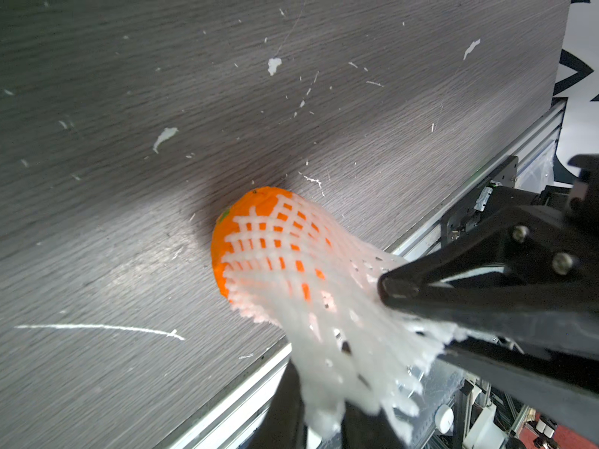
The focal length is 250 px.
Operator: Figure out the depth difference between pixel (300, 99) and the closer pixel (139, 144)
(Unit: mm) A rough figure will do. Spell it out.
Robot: thirty-five millimetres
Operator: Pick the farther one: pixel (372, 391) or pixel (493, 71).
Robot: pixel (493, 71)
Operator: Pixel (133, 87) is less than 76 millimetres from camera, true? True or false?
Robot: false
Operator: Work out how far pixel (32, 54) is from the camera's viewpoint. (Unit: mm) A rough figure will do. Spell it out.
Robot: one hundred seven millimetres
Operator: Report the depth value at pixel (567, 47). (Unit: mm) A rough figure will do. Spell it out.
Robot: four hundred three millimetres
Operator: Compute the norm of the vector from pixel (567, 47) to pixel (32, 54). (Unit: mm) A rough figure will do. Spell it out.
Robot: seven hundred two millimetres
